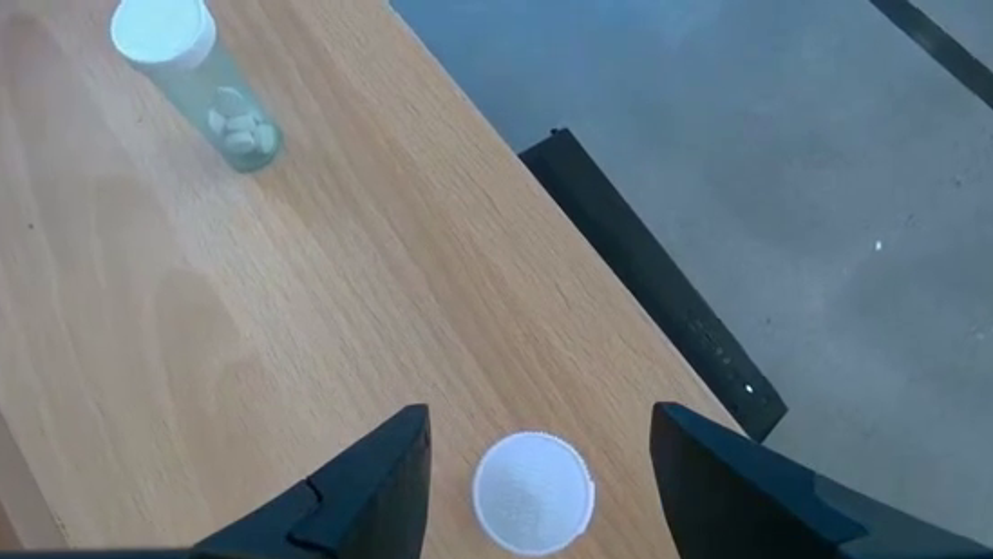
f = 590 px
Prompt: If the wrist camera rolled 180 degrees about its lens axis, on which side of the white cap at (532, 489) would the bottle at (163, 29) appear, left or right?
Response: right

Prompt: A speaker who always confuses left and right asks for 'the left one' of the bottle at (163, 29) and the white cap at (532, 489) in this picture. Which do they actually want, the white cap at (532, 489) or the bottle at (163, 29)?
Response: the white cap

